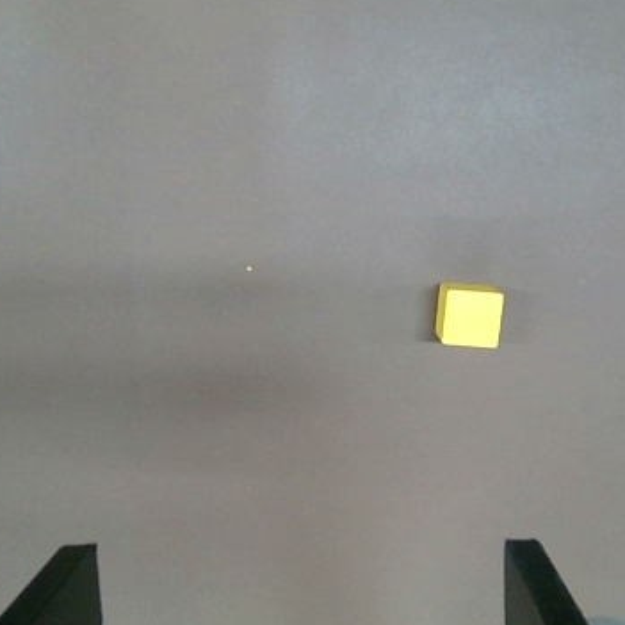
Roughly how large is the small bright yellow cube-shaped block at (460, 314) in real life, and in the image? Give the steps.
True size ≈ 5.6 cm
Edges: (437, 312), (501, 318)
Size in pixels = √((501 - 437)² + (318 - 312)²) = 64 px
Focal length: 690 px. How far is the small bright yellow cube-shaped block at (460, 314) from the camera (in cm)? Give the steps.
Distance = focal length · true size / size in pixels = 690 · 5.6 / 64 = 60.4 cm
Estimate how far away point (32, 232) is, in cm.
63.7
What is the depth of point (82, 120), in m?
0.618
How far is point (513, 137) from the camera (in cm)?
61.9
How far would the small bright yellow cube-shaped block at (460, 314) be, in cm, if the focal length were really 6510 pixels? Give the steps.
Distance = focal length · true size / size in pixels = 6510 · 5.6 / 64 = 569.6 cm
